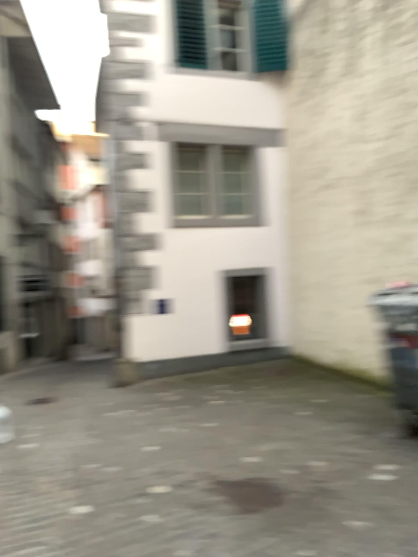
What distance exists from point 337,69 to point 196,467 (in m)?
3.17

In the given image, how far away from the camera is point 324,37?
2.34m

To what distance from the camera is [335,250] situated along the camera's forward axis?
6.05ft

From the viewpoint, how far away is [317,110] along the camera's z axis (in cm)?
219

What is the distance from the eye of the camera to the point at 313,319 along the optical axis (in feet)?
7.13

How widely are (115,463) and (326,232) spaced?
3208 millimetres

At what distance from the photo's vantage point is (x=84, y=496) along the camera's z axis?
11.8 ft

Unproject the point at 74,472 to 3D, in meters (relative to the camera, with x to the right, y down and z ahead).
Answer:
(-1.19, 1.71, 4.11)

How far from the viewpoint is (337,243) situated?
5.94ft

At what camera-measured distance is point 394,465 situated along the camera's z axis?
349 cm

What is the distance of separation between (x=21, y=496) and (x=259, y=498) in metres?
1.94

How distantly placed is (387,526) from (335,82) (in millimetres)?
2414

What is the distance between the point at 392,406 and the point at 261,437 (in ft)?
4.32

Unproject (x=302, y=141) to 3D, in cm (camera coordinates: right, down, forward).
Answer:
(51, -74, 259)

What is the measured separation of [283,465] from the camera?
373 cm

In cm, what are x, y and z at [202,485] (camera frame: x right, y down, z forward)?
(-6, 157, 354)

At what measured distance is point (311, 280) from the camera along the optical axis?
87.0 inches
